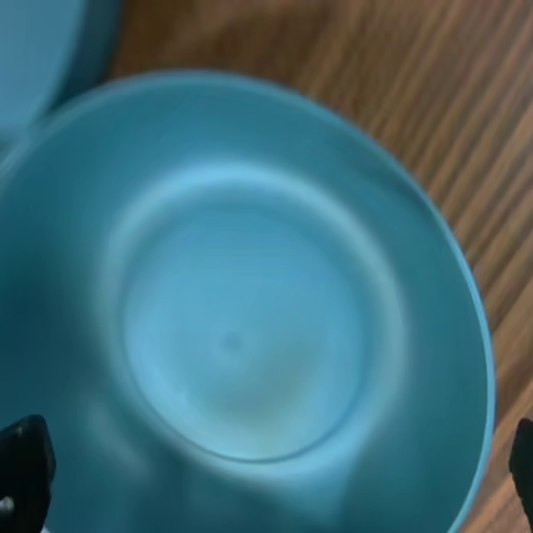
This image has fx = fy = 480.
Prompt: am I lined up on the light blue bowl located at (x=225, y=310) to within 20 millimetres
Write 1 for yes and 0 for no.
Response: 0

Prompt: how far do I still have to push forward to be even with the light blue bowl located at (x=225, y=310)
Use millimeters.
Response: 108 millimetres.

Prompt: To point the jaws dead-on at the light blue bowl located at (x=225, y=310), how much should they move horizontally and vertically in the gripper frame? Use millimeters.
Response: 30 millimetres to the left and 33 millimetres down.

